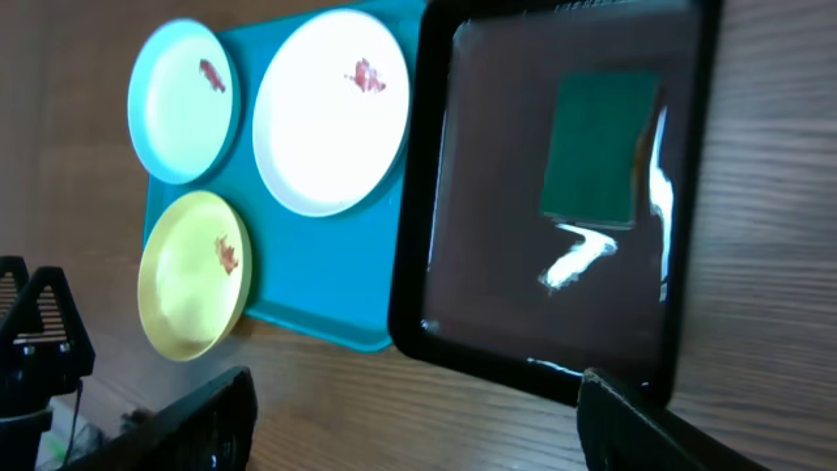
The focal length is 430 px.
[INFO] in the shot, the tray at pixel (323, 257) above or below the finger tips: above
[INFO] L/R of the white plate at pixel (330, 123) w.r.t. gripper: left
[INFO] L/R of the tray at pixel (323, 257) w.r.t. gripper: left
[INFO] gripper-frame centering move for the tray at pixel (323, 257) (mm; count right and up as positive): -89, -117
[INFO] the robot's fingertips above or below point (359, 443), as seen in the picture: above
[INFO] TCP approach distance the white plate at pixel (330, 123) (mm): 336
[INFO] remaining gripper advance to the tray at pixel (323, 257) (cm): 29
